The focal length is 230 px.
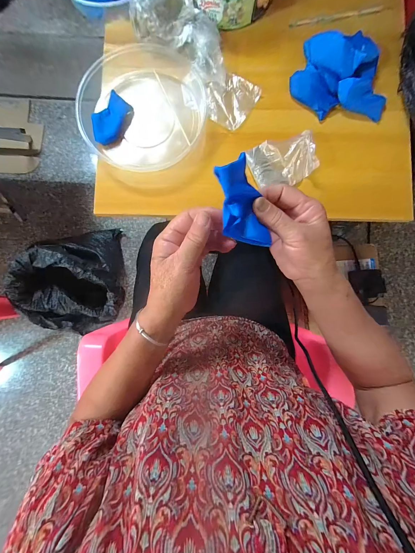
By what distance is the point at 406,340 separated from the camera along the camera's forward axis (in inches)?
36.80

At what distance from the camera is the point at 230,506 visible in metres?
0.16

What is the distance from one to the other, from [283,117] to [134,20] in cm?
33.5

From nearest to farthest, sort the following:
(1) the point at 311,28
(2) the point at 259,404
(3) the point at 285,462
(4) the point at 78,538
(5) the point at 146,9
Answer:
(4) the point at 78,538
(3) the point at 285,462
(2) the point at 259,404
(5) the point at 146,9
(1) the point at 311,28

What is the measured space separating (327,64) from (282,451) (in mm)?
614

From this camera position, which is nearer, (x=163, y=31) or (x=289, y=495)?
(x=289, y=495)

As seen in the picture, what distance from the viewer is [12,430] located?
882 mm

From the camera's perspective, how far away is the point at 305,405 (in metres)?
0.26

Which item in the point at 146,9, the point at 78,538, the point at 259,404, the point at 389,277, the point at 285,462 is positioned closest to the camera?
the point at 78,538

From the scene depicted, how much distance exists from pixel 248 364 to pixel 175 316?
15.2 centimetres

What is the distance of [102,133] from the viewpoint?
42.5 cm

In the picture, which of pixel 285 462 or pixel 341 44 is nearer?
pixel 285 462

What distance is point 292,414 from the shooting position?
24.6 centimetres

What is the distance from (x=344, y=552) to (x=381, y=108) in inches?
24.36

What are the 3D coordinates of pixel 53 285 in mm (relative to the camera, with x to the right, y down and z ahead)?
(-485, 28, 694)

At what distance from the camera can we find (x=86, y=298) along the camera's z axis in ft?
2.52

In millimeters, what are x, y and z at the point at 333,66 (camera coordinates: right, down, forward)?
(231, -387, 432)

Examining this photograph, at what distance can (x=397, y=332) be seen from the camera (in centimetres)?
93.2

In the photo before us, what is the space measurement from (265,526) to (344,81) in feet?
2.05

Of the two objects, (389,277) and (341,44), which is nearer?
(341,44)

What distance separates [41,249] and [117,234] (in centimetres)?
32.6

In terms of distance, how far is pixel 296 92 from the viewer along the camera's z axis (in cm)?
44.6

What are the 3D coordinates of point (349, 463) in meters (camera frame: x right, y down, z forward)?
(0.125, 0.166, 0.209)
